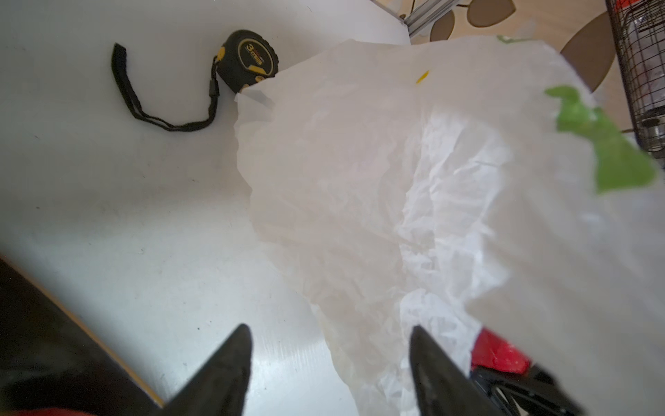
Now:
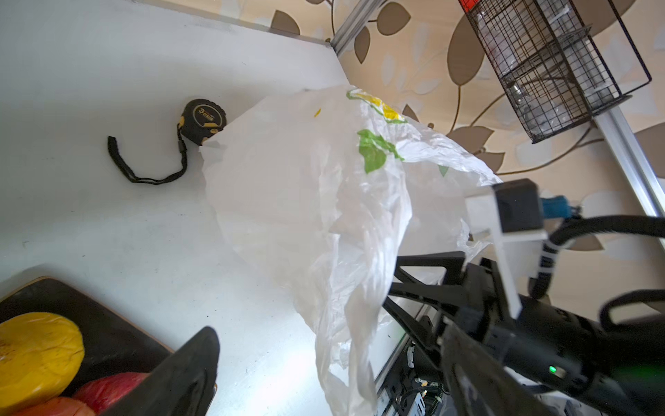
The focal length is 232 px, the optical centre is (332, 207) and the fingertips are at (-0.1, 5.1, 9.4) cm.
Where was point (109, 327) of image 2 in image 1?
[46, 328]
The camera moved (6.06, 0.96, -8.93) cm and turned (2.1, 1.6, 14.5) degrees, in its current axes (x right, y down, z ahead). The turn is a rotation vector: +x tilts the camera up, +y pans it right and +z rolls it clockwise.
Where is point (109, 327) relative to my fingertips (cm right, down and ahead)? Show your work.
Match in image 1: (46, 328)
Lens distortion: small
Without the rotation = (46, 328) rotated by (-2.1, -1.6, -14.5) degrees = (65, 417)
Disparity in y = 417 − 327 = 90 px
Pixels from centre = 417 − 207 = 210 px
Depth = (focal length × move down − pixels from centre × move ahead) ÷ disparity = (232 × 0.96 − 210 × (-8.93)) ÷ 90 = (222.72 − (-1875.3)) ÷ 90 = 2098.02 ÷ 90 = 23.3 cm
Right of the camera ≈ -22.4 cm
Down from the camera ≈ 11.2 cm
Offset = (right, down, depth) − fingertips = (-22.4, 11.2, 23.3) − (-0.1, 5.1, 9.4) = (-22.3, 6.1, 13.9) cm
Between the fingers? no
